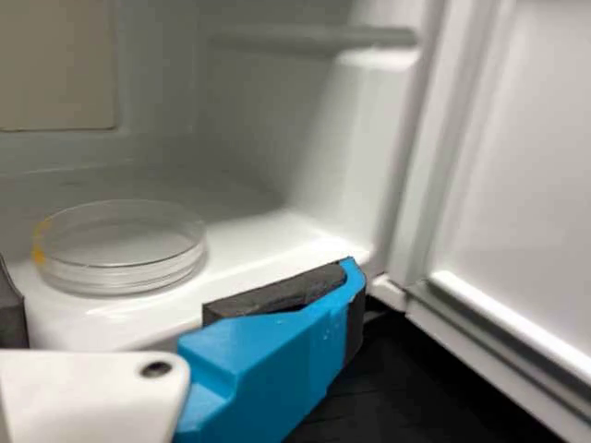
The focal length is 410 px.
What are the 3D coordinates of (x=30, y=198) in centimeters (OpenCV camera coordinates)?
(-21.8, -1.6, 34.8)

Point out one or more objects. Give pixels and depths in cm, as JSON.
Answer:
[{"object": "petri dish", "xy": [120, 242], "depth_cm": 28.9}]

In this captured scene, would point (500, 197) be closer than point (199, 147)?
Yes

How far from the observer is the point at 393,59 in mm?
253

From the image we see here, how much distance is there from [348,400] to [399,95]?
197 millimetres

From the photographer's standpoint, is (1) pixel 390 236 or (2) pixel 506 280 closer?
(2) pixel 506 280

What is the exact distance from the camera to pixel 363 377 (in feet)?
0.96

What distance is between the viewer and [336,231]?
1.065 feet

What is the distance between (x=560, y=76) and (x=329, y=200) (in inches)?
6.82

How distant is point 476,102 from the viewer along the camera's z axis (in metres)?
0.22

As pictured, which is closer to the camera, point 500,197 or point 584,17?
point 584,17

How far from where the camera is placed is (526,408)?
227 mm

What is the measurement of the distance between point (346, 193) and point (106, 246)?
0.17 metres

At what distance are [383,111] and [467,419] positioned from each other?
0.20m

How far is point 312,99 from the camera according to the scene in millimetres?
321

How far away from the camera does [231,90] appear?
41.8 cm

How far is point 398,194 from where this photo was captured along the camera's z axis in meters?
0.28

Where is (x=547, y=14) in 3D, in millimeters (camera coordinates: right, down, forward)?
(115, -92, 188)
